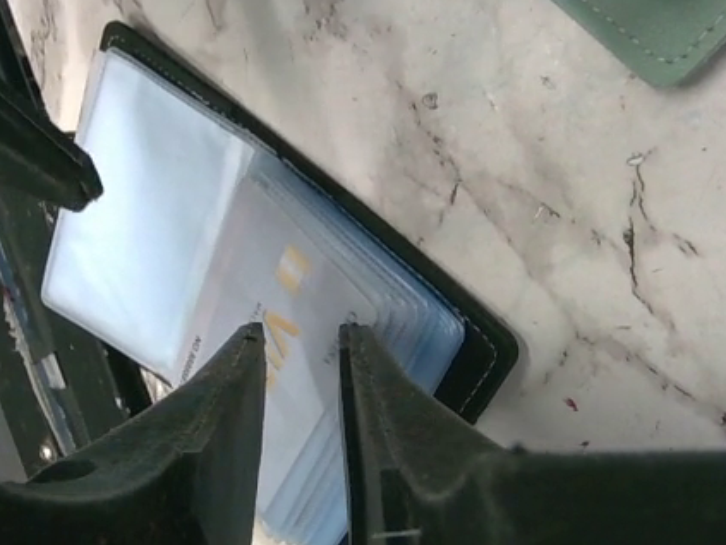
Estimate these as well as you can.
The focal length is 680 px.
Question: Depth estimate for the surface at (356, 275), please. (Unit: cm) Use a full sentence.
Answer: The surface at (356, 275) appears at a camera distance of 15.4 cm.

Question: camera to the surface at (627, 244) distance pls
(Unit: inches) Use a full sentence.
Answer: In camera coordinates, the surface at (627, 244) has a depth of 5.1 in.

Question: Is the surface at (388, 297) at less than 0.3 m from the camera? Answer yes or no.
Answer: yes

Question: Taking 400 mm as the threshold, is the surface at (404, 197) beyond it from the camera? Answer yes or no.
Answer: no

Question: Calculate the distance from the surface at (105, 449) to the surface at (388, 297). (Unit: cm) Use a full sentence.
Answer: Taking depth into account, the surface at (105, 449) and the surface at (388, 297) are 8.0 cm apart.

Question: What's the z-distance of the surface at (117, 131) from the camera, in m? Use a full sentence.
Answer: The range from the camera to the surface at (117, 131) is 0.200 m.

